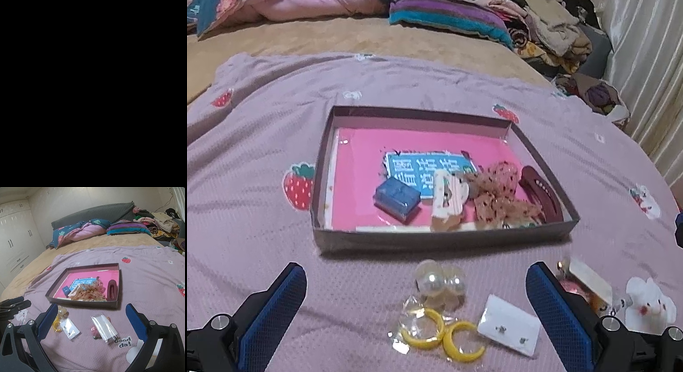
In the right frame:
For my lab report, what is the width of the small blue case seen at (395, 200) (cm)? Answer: 4.6 cm, roughly.
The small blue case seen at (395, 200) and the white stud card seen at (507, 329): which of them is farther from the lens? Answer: The more distant is the small blue case.
